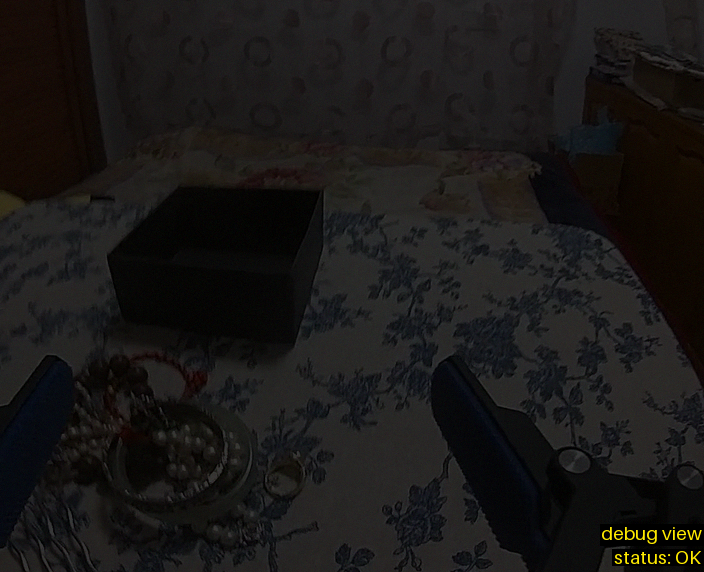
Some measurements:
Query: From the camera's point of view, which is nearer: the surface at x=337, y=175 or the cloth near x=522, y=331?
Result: the cloth near x=522, y=331
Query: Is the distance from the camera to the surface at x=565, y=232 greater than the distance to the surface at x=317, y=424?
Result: yes
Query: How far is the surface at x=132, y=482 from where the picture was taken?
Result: 0.205 meters
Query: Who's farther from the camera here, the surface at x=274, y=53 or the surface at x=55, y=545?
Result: the surface at x=274, y=53
